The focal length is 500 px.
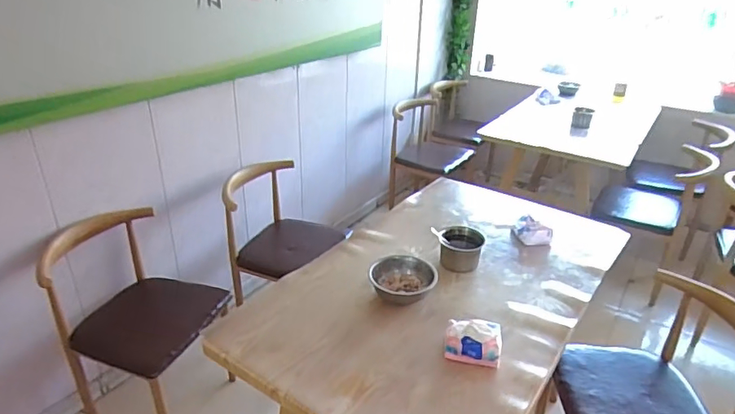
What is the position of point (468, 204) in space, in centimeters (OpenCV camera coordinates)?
(37.2, -0.8, 186.3)

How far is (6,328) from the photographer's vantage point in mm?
1669

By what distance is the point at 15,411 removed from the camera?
1.688 metres

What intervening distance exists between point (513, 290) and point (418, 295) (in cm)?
27.2

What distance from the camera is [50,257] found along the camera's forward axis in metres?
1.561

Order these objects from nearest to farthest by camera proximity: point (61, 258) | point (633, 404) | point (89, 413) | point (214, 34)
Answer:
point (633, 404) → point (61, 258) → point (89, 413) → point (214, 34)

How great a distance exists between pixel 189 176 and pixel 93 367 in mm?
803

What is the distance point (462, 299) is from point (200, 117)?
137.8cm

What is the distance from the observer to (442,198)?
1.884m

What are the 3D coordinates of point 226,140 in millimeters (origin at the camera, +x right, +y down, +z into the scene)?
(-621, -292, 2215)

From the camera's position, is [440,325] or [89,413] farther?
[89,413]

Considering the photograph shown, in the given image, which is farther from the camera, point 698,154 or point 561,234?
point 698,154

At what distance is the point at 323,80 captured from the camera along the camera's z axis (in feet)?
9.179

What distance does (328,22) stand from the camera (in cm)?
264.4

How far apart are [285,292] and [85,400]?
1.009 m

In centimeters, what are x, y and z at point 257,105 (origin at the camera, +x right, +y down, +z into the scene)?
(-51.6, -47.4, 235.4)

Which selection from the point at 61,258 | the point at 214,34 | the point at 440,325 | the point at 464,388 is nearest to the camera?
the point at 464,388

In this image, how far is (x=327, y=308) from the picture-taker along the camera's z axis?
1.292 m

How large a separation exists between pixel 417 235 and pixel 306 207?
1.316 metres

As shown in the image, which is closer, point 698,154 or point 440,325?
point 440,325

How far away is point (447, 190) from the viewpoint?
1.938m

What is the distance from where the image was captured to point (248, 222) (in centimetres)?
232.8

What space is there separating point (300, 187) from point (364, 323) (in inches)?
62.80
